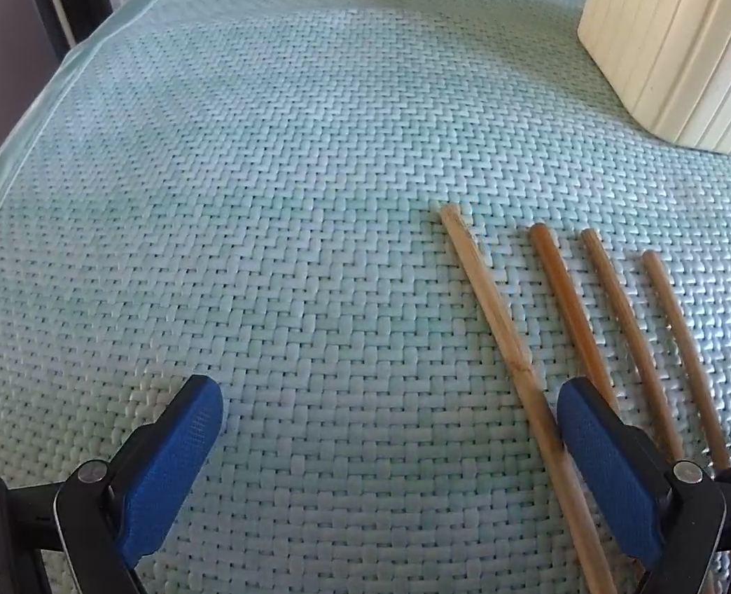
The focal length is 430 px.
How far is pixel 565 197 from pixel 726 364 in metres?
0.09

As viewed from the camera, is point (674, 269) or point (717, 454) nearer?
point (717, 454)

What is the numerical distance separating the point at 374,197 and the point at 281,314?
55mm

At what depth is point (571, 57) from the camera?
0.686 feet

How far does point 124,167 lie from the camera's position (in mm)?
166

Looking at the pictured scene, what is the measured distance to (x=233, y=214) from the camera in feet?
0.49

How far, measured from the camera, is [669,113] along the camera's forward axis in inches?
6.18

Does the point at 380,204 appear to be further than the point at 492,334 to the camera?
Yes

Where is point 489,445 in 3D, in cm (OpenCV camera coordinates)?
(3.3, 4.1, 11.0)

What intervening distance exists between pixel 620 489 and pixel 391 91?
7.18 inches

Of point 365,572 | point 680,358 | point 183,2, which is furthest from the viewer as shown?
point 183,2

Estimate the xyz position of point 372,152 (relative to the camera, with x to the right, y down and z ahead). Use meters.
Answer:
(0.002, -0.057, 0.165)

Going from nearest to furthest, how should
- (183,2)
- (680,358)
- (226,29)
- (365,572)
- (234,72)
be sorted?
(365,572)
(680,358)
(234,72)
(226,29)
(183,2)

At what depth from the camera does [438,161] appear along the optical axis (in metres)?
0.16

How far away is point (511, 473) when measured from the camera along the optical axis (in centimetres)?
10.6

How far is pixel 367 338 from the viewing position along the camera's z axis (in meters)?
0.13

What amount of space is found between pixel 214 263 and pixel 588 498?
0.14 m

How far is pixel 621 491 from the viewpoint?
71 mm

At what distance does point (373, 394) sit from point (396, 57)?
0.17 m

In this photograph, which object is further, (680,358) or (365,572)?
(680,358)

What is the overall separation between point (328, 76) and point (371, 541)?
19.6cm

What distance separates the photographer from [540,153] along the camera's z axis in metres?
0.16

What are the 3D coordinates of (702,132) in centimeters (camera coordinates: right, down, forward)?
(17.1, -8.0, 15.8)
